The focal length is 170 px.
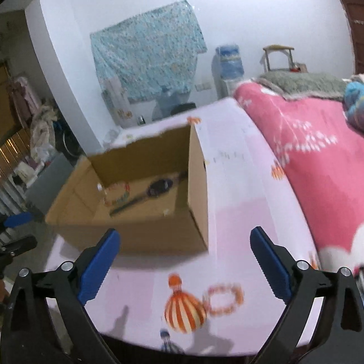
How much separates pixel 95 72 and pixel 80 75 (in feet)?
1.02

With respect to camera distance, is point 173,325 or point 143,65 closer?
point 173,325

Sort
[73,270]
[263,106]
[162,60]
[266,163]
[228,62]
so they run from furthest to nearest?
[162,60]
[228,62]
[263,106]
[266,163]
[73,270]

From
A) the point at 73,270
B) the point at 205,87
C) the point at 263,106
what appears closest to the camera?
the point at 73,270

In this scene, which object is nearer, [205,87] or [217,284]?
[217,284]

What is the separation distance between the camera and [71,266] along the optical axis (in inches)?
2.51

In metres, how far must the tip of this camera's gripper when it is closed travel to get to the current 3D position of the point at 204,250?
0.13

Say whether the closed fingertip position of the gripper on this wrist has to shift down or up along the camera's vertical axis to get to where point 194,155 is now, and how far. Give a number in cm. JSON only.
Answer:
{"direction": "up", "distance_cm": 8.1}

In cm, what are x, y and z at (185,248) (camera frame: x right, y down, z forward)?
(0.5, 9.6, 23.6)

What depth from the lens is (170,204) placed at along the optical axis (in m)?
0.34

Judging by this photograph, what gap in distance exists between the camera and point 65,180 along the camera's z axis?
4.491 feet

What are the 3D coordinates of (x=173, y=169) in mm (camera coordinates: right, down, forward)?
(-19, -30, 405)

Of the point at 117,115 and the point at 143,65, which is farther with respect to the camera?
the point at 117,115

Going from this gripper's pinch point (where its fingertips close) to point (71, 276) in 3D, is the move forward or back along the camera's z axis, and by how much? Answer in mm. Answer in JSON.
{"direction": "back", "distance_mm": 69}

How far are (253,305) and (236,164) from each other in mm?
274

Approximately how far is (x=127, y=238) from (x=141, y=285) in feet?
0.28

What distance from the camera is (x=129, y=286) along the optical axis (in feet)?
0.77

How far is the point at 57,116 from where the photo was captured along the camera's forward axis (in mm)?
1545

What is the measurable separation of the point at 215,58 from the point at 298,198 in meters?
1.90

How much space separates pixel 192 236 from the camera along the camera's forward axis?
0.684ft

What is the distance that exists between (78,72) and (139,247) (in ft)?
6.51

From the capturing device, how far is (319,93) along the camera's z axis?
0.44 meters

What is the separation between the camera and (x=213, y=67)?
5.266 feet

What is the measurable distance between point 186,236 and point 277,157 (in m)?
0.27

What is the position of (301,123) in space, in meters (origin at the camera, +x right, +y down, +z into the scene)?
(0.309, -0.151, 0.347)

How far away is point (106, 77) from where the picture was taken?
1.67 metres

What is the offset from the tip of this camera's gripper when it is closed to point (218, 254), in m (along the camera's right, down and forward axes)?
(0.050, 0.070, 0.106)
